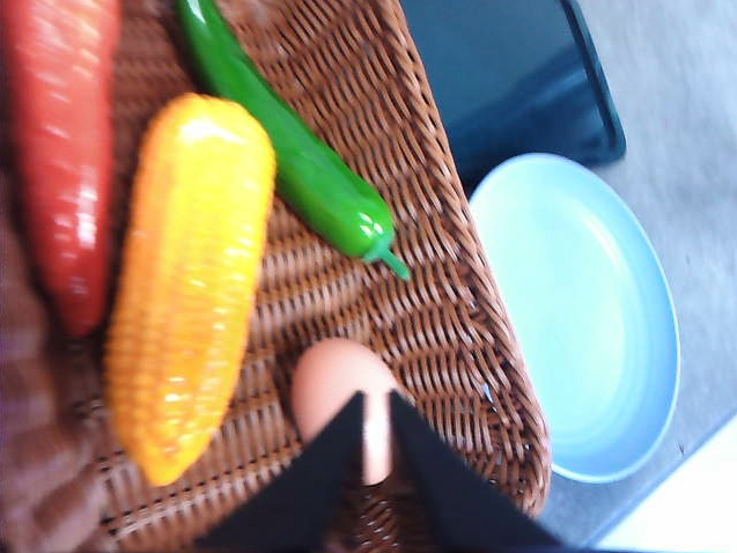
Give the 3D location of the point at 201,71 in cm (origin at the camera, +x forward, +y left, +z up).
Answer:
(22.8, 7.1, 8.8)

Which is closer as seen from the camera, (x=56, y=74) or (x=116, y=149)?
(x=56, y=74)

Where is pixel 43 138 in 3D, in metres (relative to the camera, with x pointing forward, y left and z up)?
(0.180, 0.108, 0.046)

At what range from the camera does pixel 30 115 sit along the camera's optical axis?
179 millimetres

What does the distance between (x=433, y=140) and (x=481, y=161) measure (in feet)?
0.37

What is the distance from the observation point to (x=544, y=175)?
0.36 m

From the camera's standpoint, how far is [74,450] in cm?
17.9

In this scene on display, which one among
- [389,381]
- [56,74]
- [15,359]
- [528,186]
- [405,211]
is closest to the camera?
[15,359]

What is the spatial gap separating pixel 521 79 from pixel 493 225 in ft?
0.42

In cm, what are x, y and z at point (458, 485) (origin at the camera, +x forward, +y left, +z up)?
(8.6, -1.5, -3.4)

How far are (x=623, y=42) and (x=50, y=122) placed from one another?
49.7 centimetres

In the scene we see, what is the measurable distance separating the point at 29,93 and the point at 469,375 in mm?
201

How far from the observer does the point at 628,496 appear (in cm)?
35.0

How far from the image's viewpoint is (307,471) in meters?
0.09

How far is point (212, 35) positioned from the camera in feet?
0.74

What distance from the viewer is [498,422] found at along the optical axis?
0.24 metres

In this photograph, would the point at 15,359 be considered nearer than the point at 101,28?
Yes

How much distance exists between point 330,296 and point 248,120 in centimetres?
9.0

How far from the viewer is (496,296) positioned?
0.775ft

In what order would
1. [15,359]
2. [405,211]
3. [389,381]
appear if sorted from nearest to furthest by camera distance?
[15,359]
[389,381]
[405,211]

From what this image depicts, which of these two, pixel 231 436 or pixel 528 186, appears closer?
pixel 231 436

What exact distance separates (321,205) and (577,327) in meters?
0.22

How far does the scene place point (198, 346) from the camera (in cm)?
17.1
